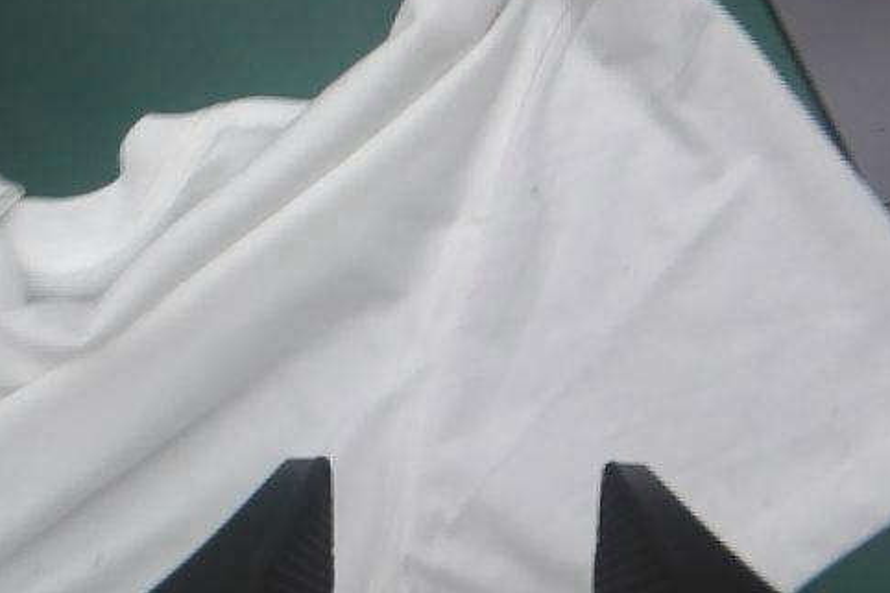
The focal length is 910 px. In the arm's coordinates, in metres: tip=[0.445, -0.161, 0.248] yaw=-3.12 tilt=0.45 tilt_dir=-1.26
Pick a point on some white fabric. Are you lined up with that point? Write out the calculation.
White fabric: pixel (556, 241)
Where the gripper would land: (528, 423)
Error right in the picture ~ 0.008 m
Error up in the picture ~ 0.058 m
Picture right, in the arm's axes = (cos(yaw), sin(yaw)) = (cos(-3.12), sin(-3.12)) = (-1.000, -0.022)
Picture up, in the arm's axes = (-sin(yaw), cos(yaw)) = (0.022, -1.000)
Move = error right * picture right + error up * picture up = 0.008 * (-1.000, -0.022) + 0.058 * (0.022, -1.000) = (-0.007, -0.058) m
New position = tip + move = (0.445, -0.161) + (-0.007, -0.058) = (0.438, -0.219) m
Distance to move = sqrt((-0.007)**2 + (-0.058)**2) = 0.058 m
Lined up (within 0.02 m)? 0.058 >= 0.02, so no
